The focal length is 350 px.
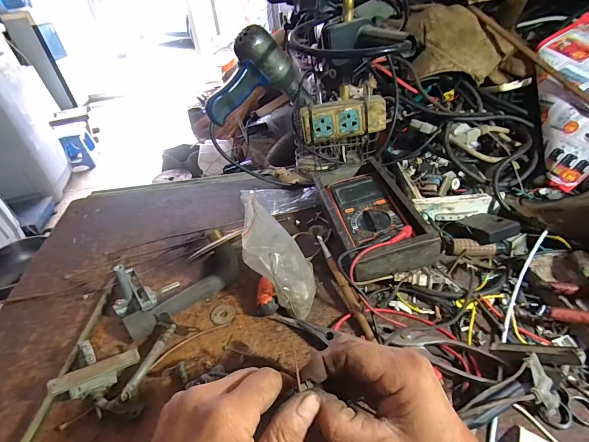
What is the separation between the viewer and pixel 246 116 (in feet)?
6.79

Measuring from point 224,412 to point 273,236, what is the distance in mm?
217

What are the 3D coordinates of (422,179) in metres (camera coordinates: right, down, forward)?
(0.200, -0.065, 0.542)

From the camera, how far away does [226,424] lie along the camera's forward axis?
0.20m

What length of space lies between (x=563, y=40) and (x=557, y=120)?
6.82 inches

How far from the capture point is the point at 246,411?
0.21 meters

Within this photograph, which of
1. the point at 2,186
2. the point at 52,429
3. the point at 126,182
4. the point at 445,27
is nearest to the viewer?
the point at 52,429

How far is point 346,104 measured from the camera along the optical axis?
1.771ft

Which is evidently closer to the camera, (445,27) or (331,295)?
(331,295)

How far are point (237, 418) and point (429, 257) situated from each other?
0.31 meters

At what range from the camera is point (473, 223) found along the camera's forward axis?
1.566 ft

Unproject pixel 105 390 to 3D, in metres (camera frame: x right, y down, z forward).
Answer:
(-0.184, 0.165, 0.338)

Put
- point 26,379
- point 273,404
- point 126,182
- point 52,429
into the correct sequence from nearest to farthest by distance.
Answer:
point 273,404 → point 52,429 → point 26,379 → point 126,182

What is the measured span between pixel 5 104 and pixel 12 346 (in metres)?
2.02

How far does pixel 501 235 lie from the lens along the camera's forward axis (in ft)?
1.48

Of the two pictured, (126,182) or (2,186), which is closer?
(2,186)

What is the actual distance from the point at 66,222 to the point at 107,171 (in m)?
2.26

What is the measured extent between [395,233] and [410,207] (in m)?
0.04

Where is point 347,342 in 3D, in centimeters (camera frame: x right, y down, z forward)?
(3.7, 8.6, 24.6)

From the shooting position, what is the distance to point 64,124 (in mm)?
2428

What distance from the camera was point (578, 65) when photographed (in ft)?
1.80

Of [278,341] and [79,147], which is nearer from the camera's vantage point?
[278,341]

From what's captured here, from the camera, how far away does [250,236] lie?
0.36 meters
